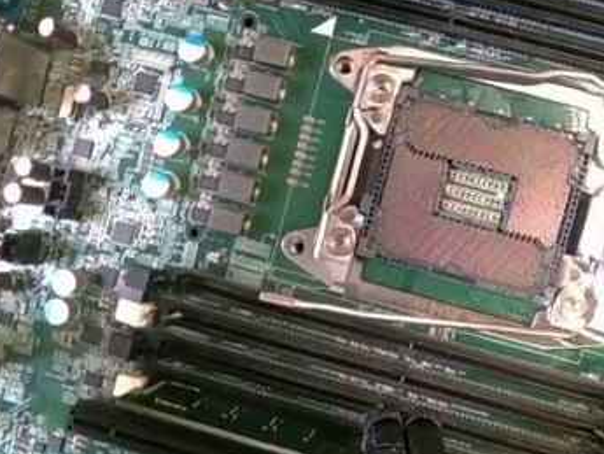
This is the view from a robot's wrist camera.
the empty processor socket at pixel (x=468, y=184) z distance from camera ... 20 centimetres
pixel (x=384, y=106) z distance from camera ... 20 centimetres
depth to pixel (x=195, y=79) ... 21 centimetres
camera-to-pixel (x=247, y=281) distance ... 21 centimetres
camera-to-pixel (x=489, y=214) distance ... 20 centimetres
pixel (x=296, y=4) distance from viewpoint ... 21 centimetres
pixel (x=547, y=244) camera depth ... 20 centimetres
